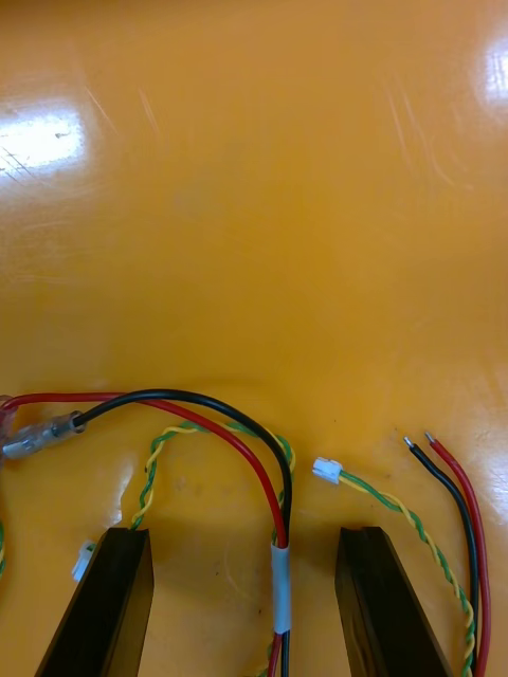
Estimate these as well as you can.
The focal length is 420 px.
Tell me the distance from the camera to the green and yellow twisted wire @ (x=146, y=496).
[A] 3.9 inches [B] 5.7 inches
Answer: [A] 3.9 inches
